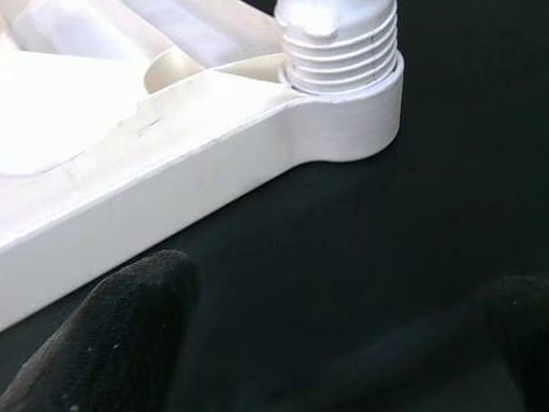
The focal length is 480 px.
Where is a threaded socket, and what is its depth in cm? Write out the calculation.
Position in the image: (339, 61)
Edge pixels: (283, 74), (397, 40)
Size in the image = sqrt((397 - 283)**2 + (74 - 40)**2) = 119 px
Actual size ~ 4.8 cm
Distance from the camera = focal length * actual size / size in the image = 480 * 4.8 / 119 = 19.4 cm
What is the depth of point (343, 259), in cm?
18.2
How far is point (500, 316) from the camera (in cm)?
9.3
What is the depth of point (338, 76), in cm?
18.6
